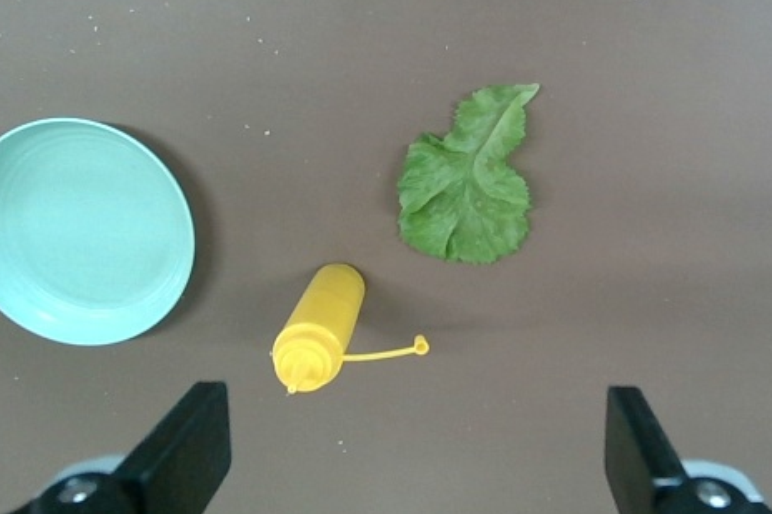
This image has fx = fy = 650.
Between the yellow squeeze bottle and the leaf, the end-of-arm tool is nearest to the yellow squeeze bottle.
